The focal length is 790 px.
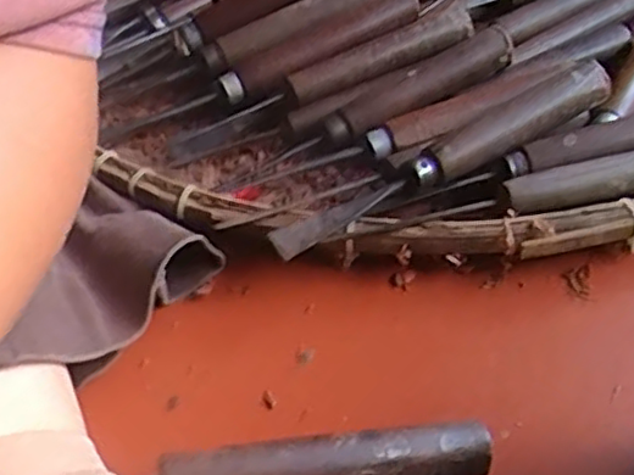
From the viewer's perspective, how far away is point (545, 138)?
348 millimetres

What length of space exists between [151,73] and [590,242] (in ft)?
0.82

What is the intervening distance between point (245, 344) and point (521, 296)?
4.58 inches

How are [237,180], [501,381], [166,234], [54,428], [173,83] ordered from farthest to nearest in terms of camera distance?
1. [173,83]
2. [237,180]
3. [166,234]
4. [501,381]
5. [54,428]

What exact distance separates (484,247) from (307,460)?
12.8 centimetres

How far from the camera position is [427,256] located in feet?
1.08

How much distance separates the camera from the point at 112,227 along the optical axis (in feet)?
1.08

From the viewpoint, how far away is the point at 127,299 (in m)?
0.32

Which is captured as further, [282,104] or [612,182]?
[282,104]

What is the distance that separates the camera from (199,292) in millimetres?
336

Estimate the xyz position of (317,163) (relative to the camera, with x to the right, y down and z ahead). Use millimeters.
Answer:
(0, -36, 382)

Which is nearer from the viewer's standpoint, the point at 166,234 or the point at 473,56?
the point at 166,234

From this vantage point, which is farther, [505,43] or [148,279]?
[505,43]

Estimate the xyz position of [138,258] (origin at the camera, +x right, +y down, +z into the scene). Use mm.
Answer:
(-72, 9, 320)

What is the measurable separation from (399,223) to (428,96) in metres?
0.10

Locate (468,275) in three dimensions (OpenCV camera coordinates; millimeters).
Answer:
(65, 16, 332)

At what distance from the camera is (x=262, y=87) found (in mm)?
400

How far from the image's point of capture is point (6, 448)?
229 mm

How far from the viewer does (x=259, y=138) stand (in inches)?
15.73

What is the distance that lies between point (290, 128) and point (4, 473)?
0.22 metres

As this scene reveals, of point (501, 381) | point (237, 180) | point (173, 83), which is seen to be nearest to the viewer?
point (501, 381)

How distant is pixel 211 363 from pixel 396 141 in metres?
0.14

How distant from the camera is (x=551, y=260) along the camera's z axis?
32.5cm
